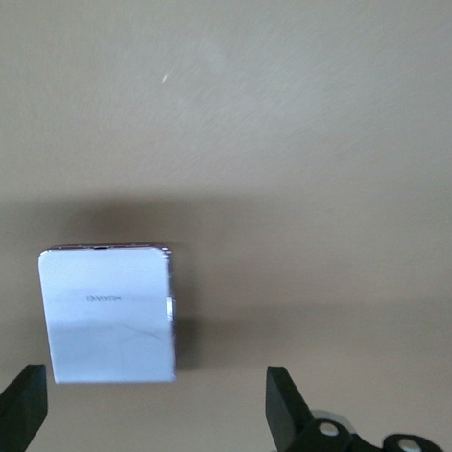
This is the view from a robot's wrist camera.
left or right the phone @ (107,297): Left
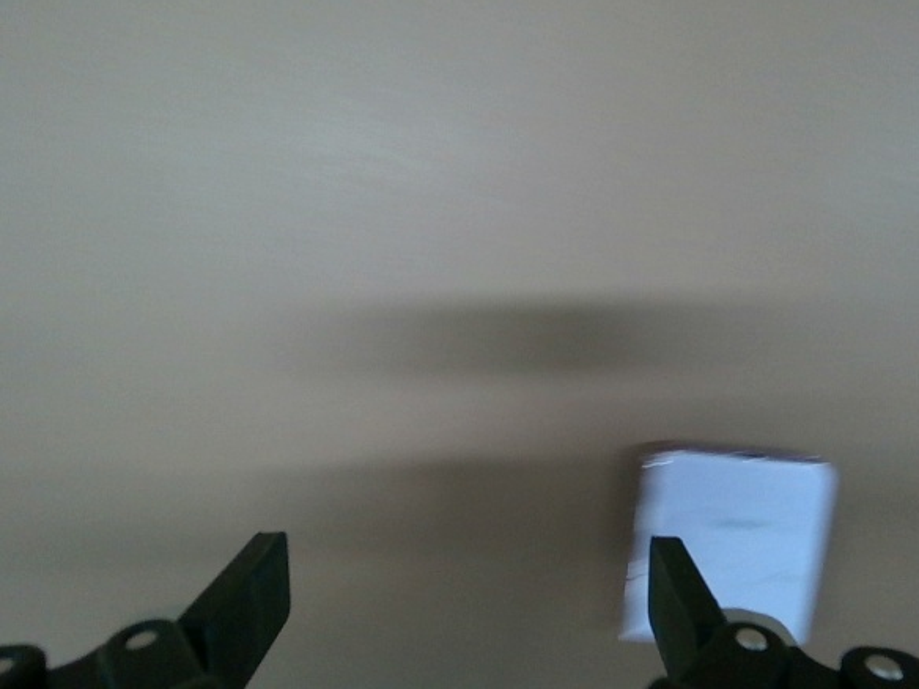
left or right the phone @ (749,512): Right
